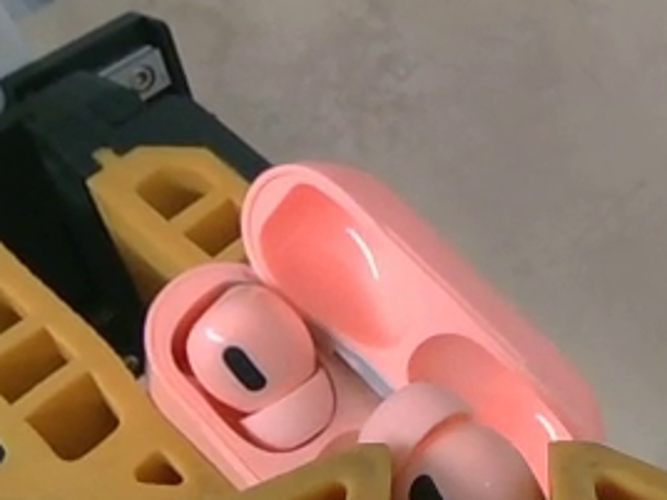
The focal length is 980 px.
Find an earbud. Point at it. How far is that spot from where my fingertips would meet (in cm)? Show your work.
Where the fingertips would meet: at (476, 491), depth: about 9.4 cm
Earbud: at (252, 344), depth: about 12.4 cm
Forward = object depth - fingertip depth = 12.4 - 9.4 = 3.0 cm
Right of the fingertips: about -2.8 cm
Down from the fingertips: about -0.8 cm
Total distance = sqrt(forward^2 + right^2 + down^2) = sqrt(3.0^2 + (-2.8)^2 + (-0.8)^2) = 4.2 cm
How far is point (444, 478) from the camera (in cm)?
8.7
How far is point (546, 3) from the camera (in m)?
0.558
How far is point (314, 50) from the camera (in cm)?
57.7
